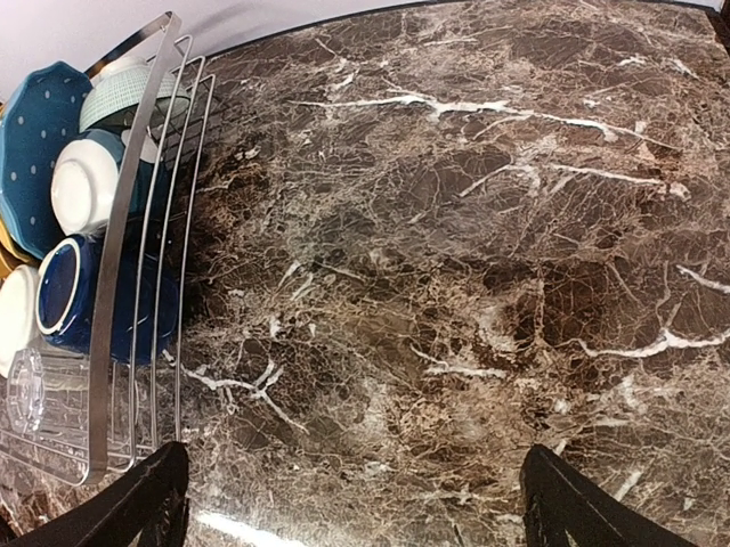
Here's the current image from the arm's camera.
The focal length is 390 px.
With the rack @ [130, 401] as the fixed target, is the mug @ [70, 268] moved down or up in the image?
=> Down.
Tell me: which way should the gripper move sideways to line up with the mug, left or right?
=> Left.
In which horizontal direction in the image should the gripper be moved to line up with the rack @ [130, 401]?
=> Left.
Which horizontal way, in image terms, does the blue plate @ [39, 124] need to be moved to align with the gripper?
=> Right.
